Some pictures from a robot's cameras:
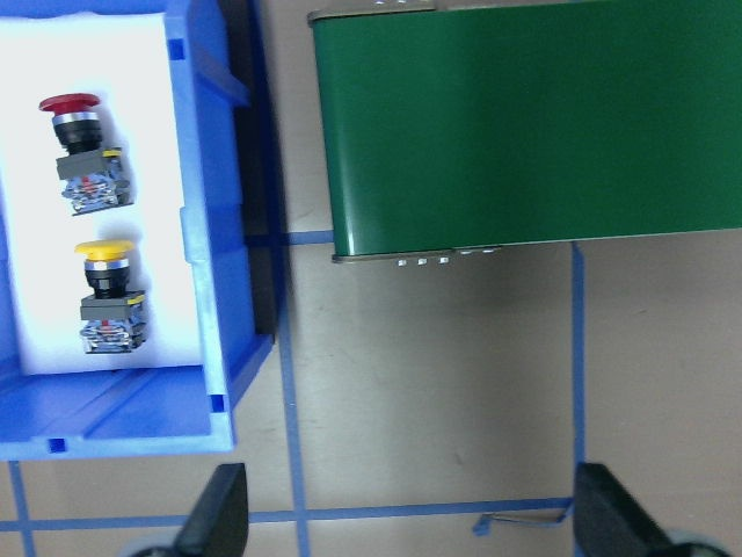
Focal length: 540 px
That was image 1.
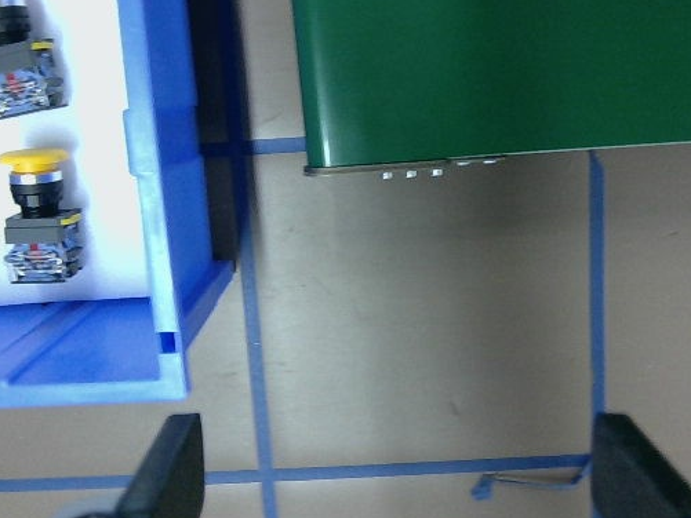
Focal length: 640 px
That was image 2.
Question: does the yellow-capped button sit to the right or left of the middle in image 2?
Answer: left

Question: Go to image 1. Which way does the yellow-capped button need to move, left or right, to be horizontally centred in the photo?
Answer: right

